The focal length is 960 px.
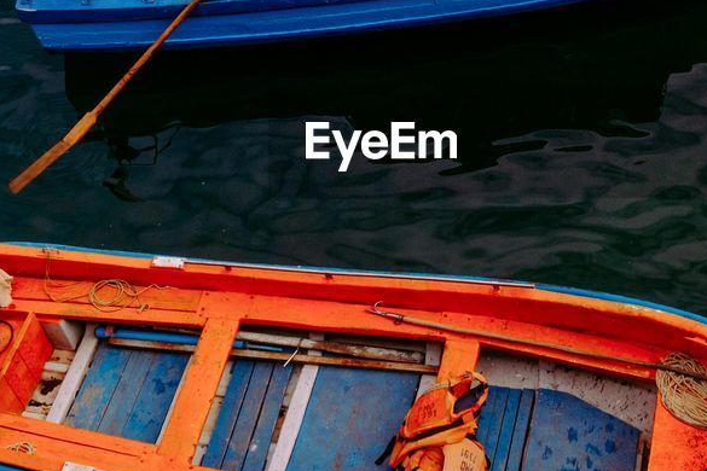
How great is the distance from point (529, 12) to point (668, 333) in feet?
21.6

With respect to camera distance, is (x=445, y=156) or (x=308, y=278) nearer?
(x=308, y=278)

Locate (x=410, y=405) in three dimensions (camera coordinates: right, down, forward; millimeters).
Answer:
(669, 1894, 11095)

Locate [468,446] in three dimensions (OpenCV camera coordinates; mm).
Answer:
(1224, 2193, 10260)

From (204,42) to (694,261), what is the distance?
8.16 m

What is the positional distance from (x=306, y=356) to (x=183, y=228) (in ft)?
11.9

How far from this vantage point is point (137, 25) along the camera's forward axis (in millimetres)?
15173

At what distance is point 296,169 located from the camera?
1461cm

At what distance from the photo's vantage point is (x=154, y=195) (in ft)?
48.6

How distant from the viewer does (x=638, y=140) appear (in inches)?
537

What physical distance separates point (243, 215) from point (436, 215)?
2.81 meters

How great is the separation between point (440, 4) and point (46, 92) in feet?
21.7

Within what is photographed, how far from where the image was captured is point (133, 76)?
16.1 metres

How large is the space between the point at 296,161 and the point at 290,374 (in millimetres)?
4109

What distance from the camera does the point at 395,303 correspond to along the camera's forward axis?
11.3m

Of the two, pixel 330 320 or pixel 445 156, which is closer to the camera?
pixel 330 320

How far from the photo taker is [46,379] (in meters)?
12.4

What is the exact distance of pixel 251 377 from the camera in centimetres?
1172

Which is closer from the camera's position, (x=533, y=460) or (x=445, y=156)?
(x=533, y=460)

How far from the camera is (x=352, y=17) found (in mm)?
14744

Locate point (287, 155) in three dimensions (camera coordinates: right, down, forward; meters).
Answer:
(-0.97, -1.23, 14.80)
